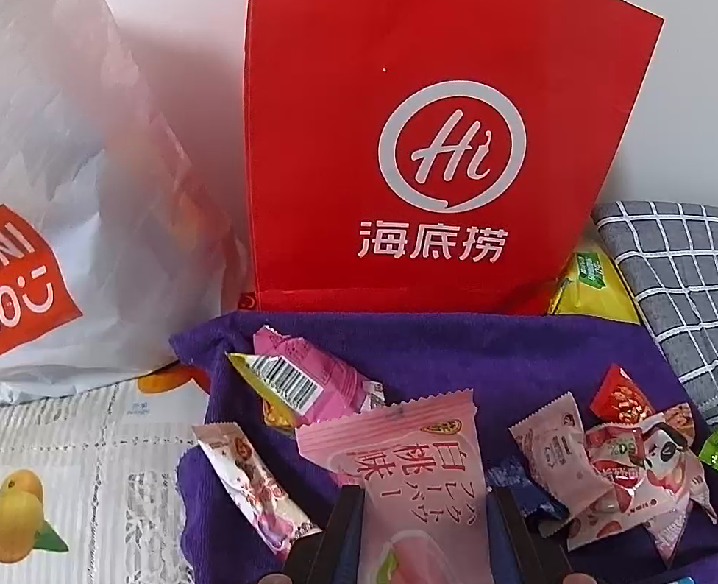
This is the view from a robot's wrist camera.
- Distance to the surface at [211, 325] exceeds distance to the surface at [405, 514] by how much?
- 18.1 centimetres.
- Distance to the surface at [513, 166] exceeds distance to the surface at [283, 385] by how much?
- 4.1 centimetres.
- Distance to the surface at [454, 185] exceeds distance to the surface at [208, 461] by how much?
- 4.6 centimetres.
- How far does the camera sit from the surface at [598, 71]?
- 21.3 centimetres.
- how far away is the surface at [513, 166] from the surface at [208, 461]
- 23.4 centimetres.
- how far between the surface at [405, 514] and the surface at [211, 325]
- 21.2 centimetres.
